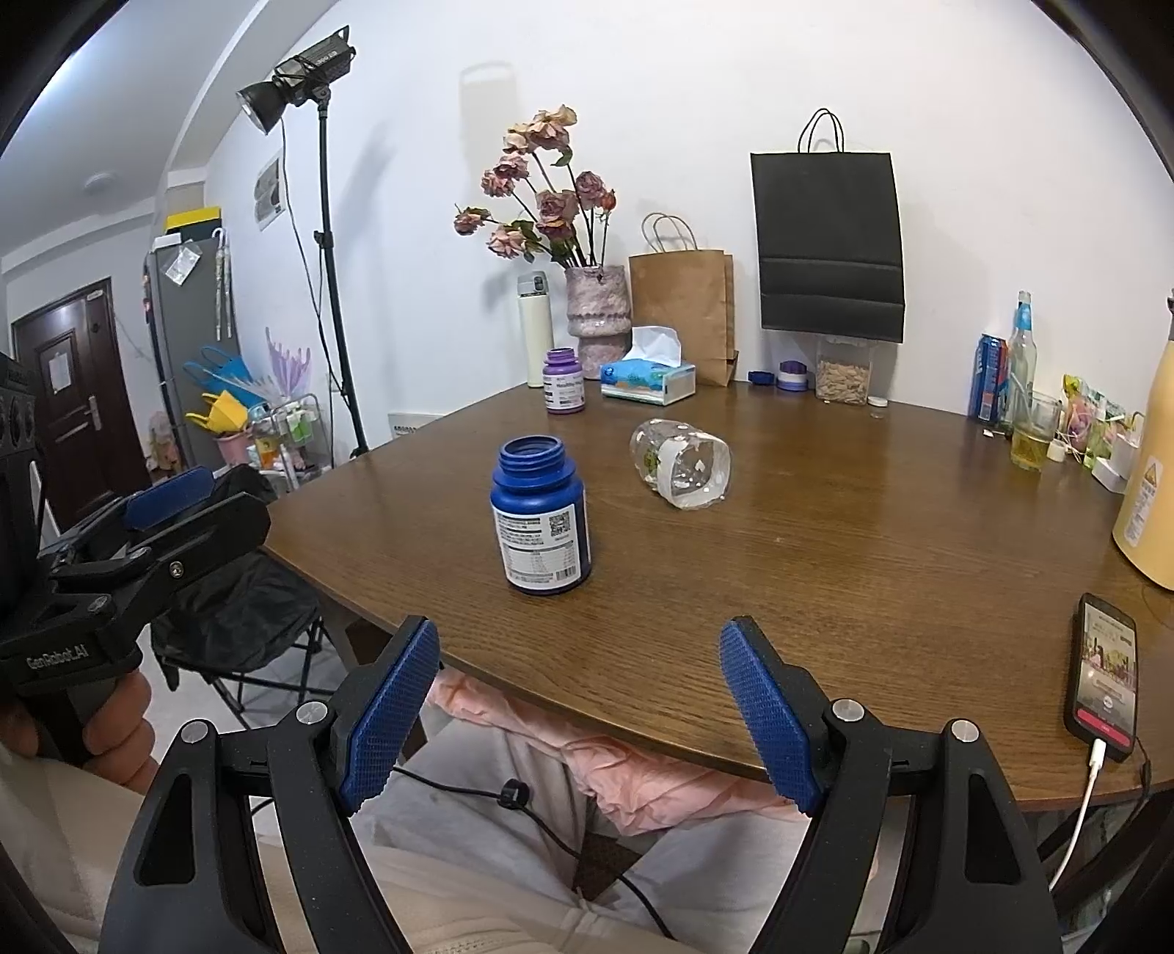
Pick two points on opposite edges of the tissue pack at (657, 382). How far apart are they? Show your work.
Physical size ≈ 16.2 cm
Edges: (600, 377), (695, 386)
Size in the image = sqrt((695 - 600)^2 + (386 - 377)^2) = 95 px
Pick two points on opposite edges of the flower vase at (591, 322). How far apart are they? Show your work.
Physical size ≈ 12.8 cm
Edges: (567, 324), (631, 321)
Size in the image = sqrt((631 - 567)^2 + (324 - 321)^2) = 64 px
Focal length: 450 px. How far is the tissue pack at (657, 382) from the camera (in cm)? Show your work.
Distance = focal length * physical size / size in the image = 450 * 16.2 / 95 = 76.7 cm
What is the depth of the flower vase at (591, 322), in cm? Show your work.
Distance = focal length * physical size / size in the image = 450 * 12.8 / 64 = 90.0 cm
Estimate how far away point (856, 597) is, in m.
0.267
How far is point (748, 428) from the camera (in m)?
0.586
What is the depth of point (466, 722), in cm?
41.2
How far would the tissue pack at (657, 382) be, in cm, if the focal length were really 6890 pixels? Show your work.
Distance = focal length * physical size / size in the image = 6890 * 16.2 / 95 = 1174.9 cm
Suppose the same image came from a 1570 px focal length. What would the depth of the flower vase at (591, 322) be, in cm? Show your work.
Distance = focal length * physical size / size in the image = 1570 * 12.8 / 64 = 314.0 cm
